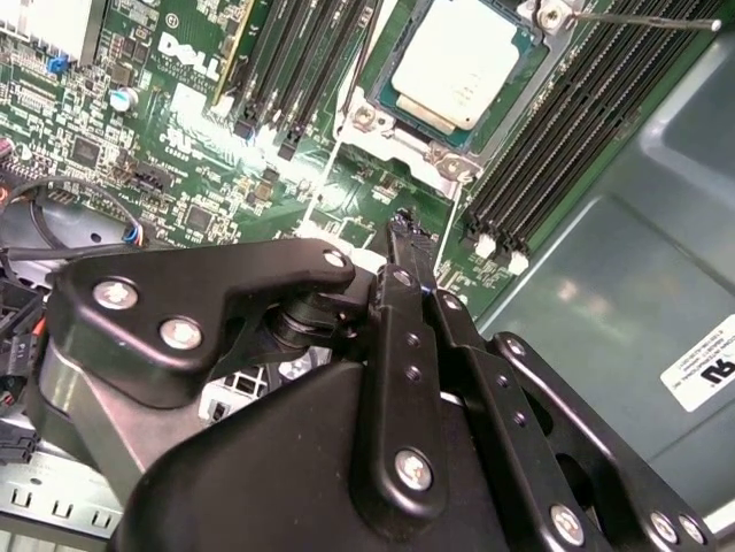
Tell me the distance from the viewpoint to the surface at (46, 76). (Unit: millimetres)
Approx. 195 mm.
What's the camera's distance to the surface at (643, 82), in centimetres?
Approx. 19.6 cm.
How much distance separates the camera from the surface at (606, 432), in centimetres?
Approx. 10.2 cm.
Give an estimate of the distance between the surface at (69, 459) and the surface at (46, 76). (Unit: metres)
Approx. 0.170 m.
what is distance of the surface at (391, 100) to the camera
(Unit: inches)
Approx. 7.7 in.
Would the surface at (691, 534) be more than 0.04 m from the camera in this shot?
Yes.
